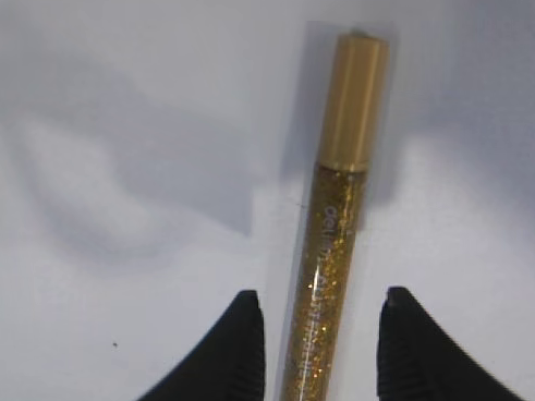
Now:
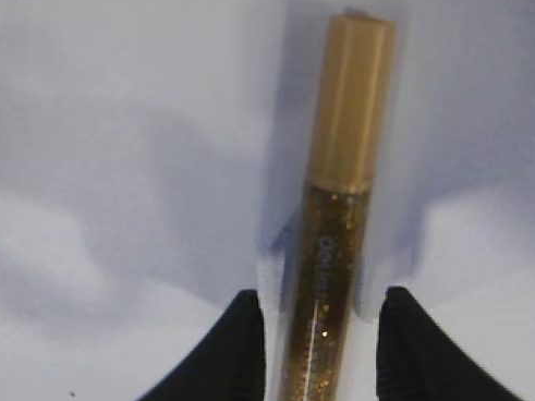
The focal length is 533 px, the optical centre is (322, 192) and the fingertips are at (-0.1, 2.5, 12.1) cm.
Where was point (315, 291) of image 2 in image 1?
[321, 251]
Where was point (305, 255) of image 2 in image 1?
[313, 221]
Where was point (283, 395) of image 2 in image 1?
[292, 342]
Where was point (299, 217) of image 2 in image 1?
[309, 189]
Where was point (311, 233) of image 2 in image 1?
[318, 204]
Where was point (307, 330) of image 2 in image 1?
[314, 285]
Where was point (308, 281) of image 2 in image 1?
[316, 243]
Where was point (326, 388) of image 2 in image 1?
[327, 335]
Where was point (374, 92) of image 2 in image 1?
[371, 93]
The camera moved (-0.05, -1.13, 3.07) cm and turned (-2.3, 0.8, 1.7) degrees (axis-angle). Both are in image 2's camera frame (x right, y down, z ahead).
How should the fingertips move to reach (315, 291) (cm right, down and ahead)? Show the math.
Same point in image 1: (321, 251)
Lens distortion: small
With the camera's turn undone = (321, 251) rotated by (2.3, -0.8, -1.7) degrees = (315, 230)
Parallax in y = 230 - 291 = -61 px
Pixels from centre = 230 - 192 = 38 px
Depth = (focal length * move down - pixels from centre * move ahead) / parallax = (533 * (-1.13) - 38 * 3.07) / (-61) = (-602.29 - 116.66) / (-61) = -718.95 / (-61) = 11.8 cm
Right of the camera = (x - centre x) * depth / focal length = (315 - 322) * 11.8 / 533 = -0.2 cm
Down from the camera = (y - centre y) * depth / focal length = (291 - 192) * 11.8 / 533 = 2.2 cm
Offset = (right, down, depth) - fingertips = (-0.2, 2.2, 11.8) - (-0.1, 2.5, 12.1) = (-0.1, -0.3, -0.3) cm
Between the fingers? yes
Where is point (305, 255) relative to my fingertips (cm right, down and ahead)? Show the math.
Same point in image 1: (313, 221)
Lens distortion: small
With the camera's turn undone = (313, 221) rotated by (2.3, -0.8, -1.7) degrees = (306, 200)
Parallax in y = 200 - 255 = -55 px
Pixels from centre = 200 - 192 = 8 px
Depth = (focal length * move down - pixels from centre * move ahead) / parallax = (533 * (-1.13) - 8 * 3.07) / (-55) = (-602.29 - 24.56) / (-55) = -626.85 / (-55) = 11.4 cm
Right of the camera = (x - centre x) * depth / focal length = (305 - 322) * 11.4 / 533 = -0.4 cm
Down from the camera = (y - centre y) * depth / focal length = (255 - 192) * 11.4 / 533 = 1.3 cm
Offset = (right, down, depth) - fingertips = (-0.4, 1.3, 11.4) - (-0.1, 2.5, 12.1) = (-0.3, -1.2, -0.7) cm
Between the fingers? maybe
